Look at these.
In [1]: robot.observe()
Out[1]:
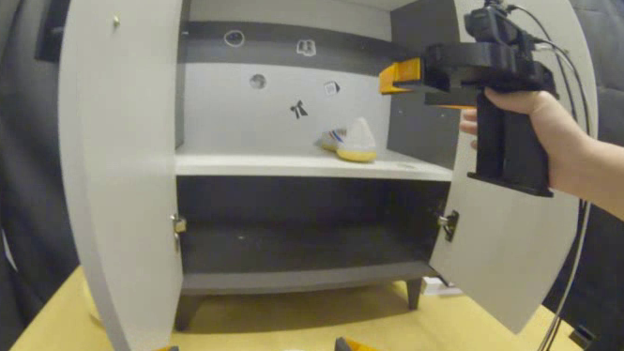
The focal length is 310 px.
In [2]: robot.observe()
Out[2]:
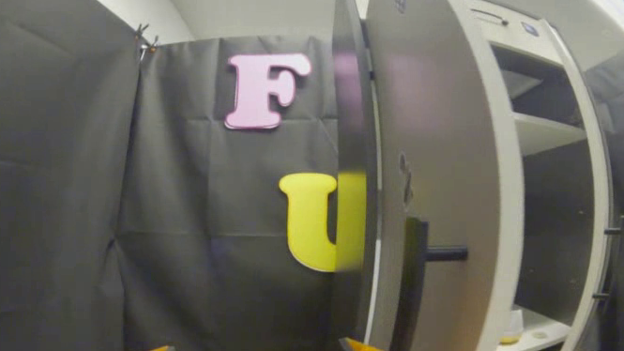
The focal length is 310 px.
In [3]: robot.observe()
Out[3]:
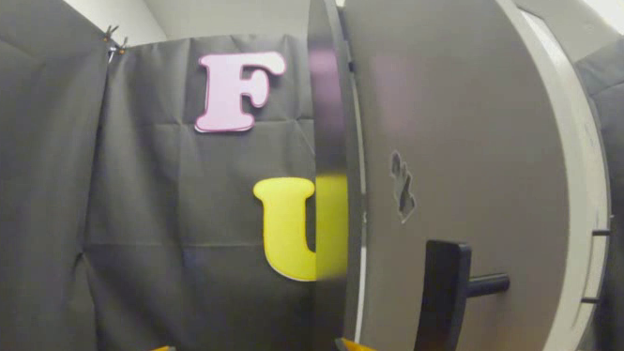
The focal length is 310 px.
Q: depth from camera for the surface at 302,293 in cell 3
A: 32.6 inches
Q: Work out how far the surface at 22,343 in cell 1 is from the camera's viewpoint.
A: 9.1 inches
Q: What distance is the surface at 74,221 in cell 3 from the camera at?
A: 24.9 inches
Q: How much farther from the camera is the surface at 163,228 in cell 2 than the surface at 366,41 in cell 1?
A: 5.6 inches
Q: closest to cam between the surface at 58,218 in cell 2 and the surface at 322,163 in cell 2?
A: The surface at 58,218 in cell 2
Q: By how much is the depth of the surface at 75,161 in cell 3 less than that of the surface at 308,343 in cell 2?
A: 7.9 inches
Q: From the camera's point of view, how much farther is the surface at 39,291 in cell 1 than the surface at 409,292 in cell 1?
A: 5.9 inches
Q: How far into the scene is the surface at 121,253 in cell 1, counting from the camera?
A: 6.3 inches
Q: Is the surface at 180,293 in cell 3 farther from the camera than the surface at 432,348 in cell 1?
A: Yes
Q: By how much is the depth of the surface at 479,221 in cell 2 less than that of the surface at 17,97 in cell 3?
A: 10.7 inches
